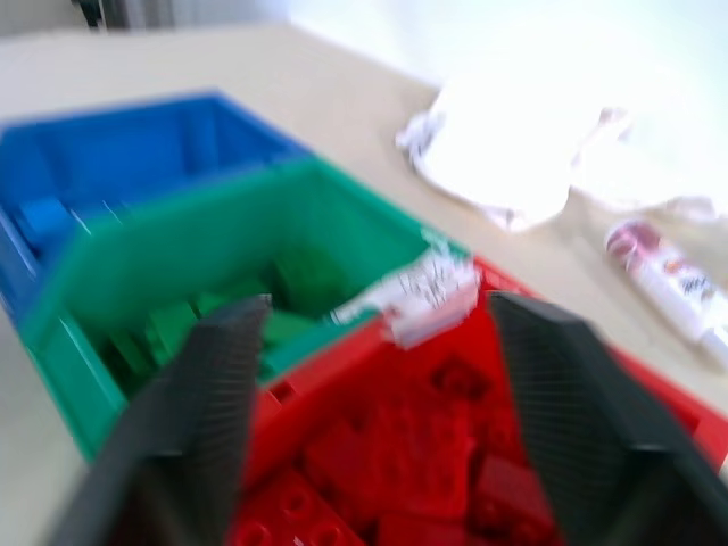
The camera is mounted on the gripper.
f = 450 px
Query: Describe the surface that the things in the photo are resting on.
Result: A plain beige tabletop
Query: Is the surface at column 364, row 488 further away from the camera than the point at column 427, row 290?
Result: No.
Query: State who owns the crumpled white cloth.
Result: I can't tell from the photo who owns the cloth.
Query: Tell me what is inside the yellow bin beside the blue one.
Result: The bin beside the blue one is green, not yellow, and it has green blocks in it.
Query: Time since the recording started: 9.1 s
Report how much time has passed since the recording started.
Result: 9.1 s
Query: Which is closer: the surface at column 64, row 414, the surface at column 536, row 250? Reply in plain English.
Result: Between the surface at column 64, row 414 and the surface at column 536, row 250, the one that comes first in depth is the surface at column 64, row 414.
